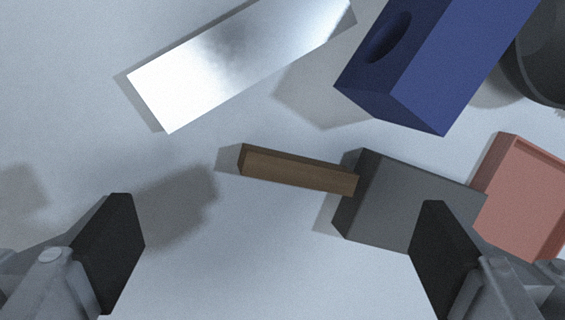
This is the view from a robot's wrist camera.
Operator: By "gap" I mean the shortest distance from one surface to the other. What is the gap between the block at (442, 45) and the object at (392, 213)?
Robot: Approx. 0.02 meters.
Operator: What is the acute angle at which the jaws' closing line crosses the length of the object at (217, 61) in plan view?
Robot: Approx. 30°.
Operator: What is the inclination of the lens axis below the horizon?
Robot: Approx. 69°.
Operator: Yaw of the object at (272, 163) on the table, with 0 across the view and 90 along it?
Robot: Approx. 16°.
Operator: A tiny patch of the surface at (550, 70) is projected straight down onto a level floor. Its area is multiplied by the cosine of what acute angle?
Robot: Approx. 37°.
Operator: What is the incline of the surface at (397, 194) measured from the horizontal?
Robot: Approx. 0°.
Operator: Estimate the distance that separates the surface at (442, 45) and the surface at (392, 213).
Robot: Approx. 0.10 meters.
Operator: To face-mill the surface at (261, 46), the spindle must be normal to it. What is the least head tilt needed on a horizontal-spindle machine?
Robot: Approx. 90°.
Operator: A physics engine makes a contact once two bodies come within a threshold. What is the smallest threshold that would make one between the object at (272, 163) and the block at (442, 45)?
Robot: Approx. 0.04 meters.
